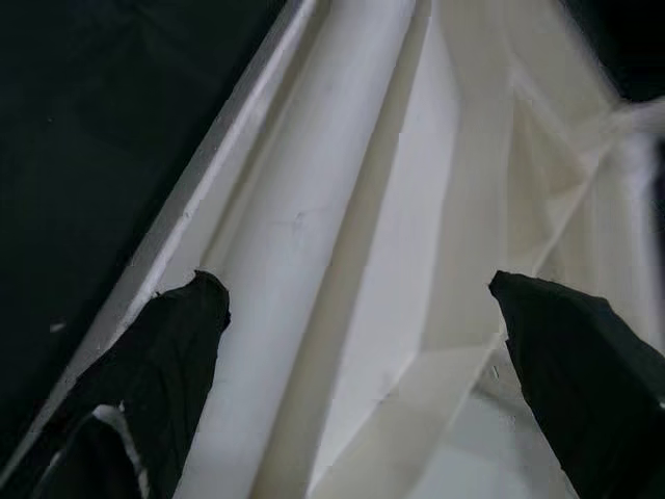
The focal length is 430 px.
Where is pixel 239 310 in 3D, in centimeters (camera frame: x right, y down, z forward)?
(-2.7, 1.6, 11.0)

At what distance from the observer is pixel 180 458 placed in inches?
2.90

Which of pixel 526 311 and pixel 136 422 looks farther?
pixel 526 311

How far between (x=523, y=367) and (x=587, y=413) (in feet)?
0.063

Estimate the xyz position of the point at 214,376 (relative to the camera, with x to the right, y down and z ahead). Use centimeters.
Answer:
(-3.1, 3.1, 10.2)

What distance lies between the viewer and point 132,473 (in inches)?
2.41

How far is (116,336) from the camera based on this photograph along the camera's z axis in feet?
0.240

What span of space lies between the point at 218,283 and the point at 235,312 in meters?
0.016

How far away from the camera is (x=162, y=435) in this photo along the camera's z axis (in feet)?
0.221

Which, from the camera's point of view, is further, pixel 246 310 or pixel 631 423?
pixel 246 310

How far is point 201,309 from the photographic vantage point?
0.083 meters

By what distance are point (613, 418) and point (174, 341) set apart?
0.236 ft

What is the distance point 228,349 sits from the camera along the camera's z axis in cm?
10.7

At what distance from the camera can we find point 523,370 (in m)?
0.089

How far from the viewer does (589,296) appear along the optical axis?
77 mm

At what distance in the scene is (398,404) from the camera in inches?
6.57

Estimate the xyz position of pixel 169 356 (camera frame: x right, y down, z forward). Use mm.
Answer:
(-29, 18, 70)

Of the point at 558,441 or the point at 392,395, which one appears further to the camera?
the point at 392,395

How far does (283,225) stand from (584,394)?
8.9 cm

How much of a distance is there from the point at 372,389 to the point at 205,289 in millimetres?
102

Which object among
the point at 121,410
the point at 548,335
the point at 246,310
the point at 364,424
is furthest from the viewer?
the point at 364,424

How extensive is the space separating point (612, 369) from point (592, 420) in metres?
0.010

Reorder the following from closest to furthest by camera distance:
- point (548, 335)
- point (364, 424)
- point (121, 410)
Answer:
point (121, 410), point (548, 335), point (364, 424)
